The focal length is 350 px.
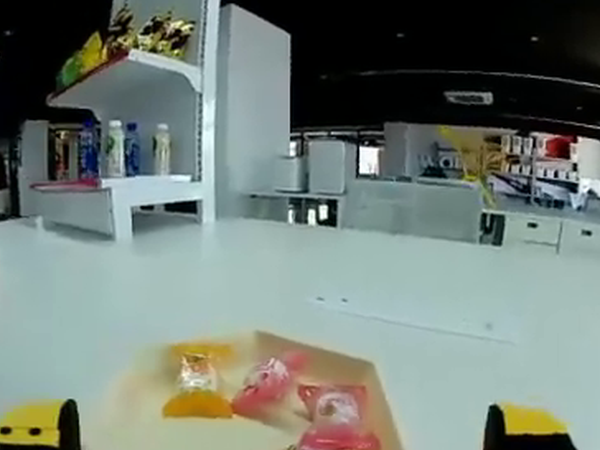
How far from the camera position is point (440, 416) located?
0.23 meters

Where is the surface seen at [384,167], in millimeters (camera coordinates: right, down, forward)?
(1640, -1117, 6518)

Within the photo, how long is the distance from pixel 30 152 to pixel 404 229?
23.598 ft

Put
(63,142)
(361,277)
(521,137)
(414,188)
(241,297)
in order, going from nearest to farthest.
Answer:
1. (241,297)
2. (361,277)
3. (414,188)
4. (63,142)
5. (521,137)

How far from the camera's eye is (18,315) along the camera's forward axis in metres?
0.34

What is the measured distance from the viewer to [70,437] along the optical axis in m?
0.07

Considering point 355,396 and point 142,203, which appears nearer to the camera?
point 355,396

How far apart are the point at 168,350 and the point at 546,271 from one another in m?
0.74

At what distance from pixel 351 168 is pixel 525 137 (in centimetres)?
531.7

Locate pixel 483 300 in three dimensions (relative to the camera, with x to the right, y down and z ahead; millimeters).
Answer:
(280, 111, 466)

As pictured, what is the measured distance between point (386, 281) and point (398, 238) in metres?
0.40

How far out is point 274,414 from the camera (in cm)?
22.3

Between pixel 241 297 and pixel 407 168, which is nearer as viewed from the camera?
pixel 241 297

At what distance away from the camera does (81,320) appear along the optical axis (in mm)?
362

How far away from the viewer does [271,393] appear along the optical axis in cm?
23.2

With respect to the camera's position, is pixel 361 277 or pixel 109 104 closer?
pixel 361 277

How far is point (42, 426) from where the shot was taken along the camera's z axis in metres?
0.06

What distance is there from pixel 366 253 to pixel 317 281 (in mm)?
236

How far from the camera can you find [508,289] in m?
0.51

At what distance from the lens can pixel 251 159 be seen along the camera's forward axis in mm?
2985

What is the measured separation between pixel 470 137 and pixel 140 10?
6581 mm

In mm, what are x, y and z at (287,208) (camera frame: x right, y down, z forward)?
(-112, -152, 3198)

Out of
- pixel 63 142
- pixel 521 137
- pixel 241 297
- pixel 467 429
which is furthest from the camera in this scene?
pixel 521 137
